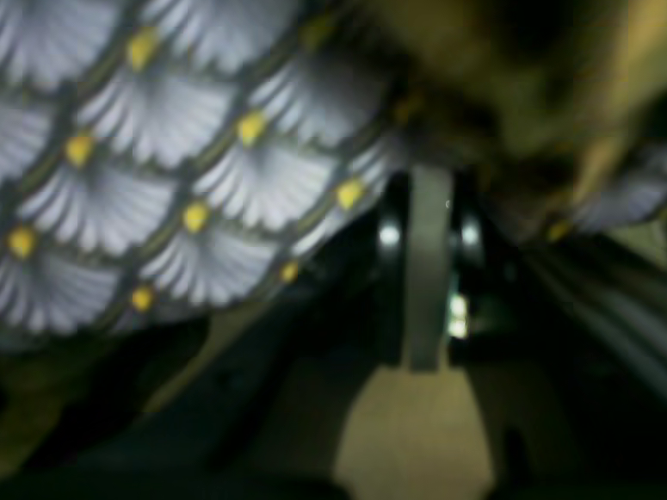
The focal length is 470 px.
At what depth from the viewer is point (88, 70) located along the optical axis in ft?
0.364

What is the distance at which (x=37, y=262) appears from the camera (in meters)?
0.129

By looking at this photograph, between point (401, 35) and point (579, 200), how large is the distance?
0.061 metres

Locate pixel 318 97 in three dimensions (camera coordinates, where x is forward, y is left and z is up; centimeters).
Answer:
(11.3, 0.3, 3.6)

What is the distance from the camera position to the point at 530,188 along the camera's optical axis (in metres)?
0.114

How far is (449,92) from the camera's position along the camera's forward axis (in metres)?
0.110

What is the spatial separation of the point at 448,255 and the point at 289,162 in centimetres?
4.7

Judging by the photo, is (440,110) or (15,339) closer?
(440,110)

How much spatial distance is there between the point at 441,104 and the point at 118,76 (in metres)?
0.073

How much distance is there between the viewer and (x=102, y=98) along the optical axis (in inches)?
4.45

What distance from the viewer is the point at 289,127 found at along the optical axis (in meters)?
0.115

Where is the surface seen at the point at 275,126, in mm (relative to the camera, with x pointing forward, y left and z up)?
(115, 13, 30)

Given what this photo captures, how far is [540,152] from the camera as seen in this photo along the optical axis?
0.359 feet

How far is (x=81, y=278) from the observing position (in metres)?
0.130

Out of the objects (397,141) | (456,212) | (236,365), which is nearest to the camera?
(236,365)

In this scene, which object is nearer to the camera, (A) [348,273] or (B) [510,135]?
(A) [348,273]

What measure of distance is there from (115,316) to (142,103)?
0.184 feet
